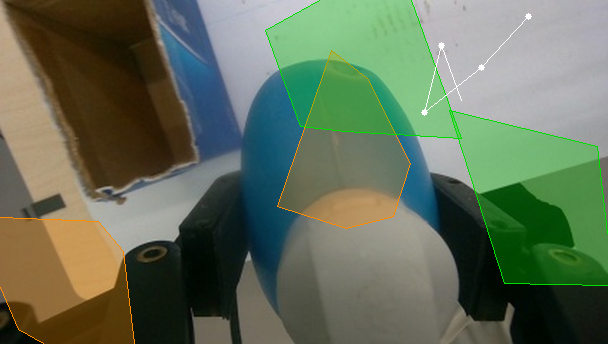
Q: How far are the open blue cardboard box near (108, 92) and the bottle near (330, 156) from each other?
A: 11.6 inches
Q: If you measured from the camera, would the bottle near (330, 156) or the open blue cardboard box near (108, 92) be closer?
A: The bottle
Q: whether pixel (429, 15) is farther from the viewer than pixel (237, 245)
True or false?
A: True
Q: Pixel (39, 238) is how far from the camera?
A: 46.3 inches
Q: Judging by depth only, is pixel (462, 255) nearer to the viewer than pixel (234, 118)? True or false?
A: True
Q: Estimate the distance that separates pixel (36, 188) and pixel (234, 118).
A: 11.3 inches
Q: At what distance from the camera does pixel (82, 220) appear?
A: 16.4 inches
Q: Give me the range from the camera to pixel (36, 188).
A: 16.2 inches
